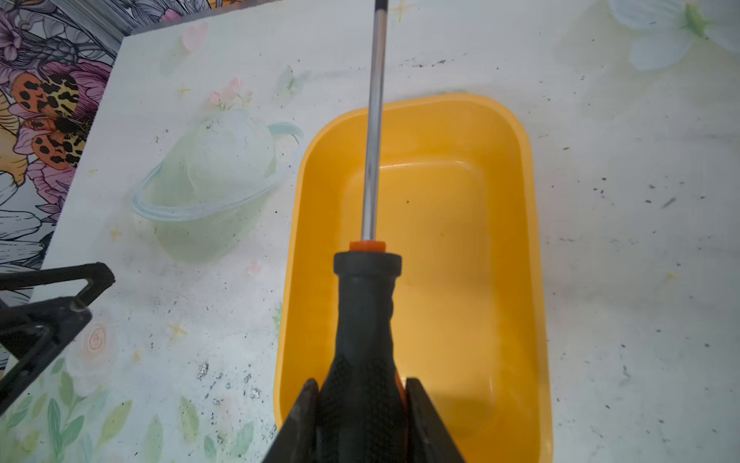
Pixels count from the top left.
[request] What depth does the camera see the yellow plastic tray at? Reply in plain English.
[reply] The camera is 227 mm from the yellow plastic tray.
